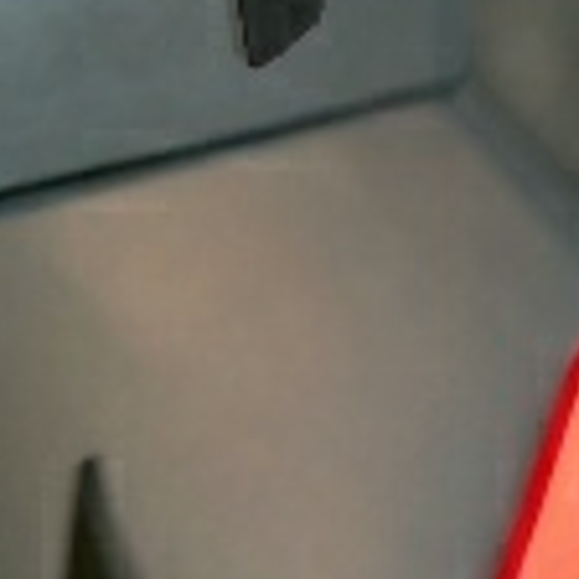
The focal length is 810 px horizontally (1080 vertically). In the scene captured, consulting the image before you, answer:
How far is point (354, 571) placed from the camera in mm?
336

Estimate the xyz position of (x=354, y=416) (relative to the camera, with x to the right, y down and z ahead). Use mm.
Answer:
(32, 46, 387)

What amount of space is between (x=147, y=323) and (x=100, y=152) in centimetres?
8.3

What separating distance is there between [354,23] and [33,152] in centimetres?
22.9

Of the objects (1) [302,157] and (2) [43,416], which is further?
(1) [302,157]

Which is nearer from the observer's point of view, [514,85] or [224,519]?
[224,519]

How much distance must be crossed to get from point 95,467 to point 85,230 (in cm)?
18.0

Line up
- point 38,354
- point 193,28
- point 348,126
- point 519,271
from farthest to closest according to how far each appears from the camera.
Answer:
point 348,126 > point 519,271 > point 193,28 > point 38,354

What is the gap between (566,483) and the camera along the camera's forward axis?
32.6 cm

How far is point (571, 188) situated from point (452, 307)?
0.165 m

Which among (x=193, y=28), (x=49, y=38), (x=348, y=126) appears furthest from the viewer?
(x=348, y=126)

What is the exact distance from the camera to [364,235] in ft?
1.548

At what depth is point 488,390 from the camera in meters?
0.425

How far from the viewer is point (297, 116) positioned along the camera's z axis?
51.0 cm

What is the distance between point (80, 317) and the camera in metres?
0.374

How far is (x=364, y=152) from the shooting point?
1.710 ft

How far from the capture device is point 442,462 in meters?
0.384

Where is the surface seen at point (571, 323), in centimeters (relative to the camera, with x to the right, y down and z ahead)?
(17.5, 1.5, 48.3)

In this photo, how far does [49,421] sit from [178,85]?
0.575ft

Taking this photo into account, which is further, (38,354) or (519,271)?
(519,271)

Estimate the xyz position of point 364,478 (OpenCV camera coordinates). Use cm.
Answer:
(3.5, 6.5, 36.7)

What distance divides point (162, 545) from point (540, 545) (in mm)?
147

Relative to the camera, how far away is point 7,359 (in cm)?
35.0
